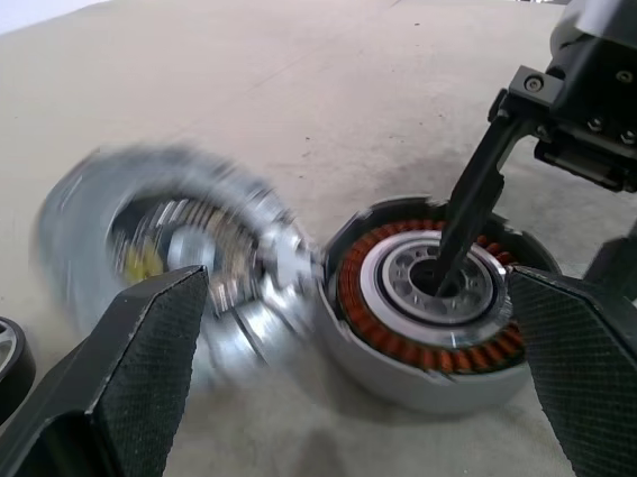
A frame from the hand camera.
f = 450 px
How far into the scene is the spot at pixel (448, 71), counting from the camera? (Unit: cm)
37 cm, roughly.

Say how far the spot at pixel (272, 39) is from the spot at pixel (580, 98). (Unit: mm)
They're about 372 mm apart.

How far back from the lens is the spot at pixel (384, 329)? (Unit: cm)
Maybe 15 cm.

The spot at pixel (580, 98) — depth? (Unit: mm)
That's 133 mm.

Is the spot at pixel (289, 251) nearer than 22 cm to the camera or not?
yes

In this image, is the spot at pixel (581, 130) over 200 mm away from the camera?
no

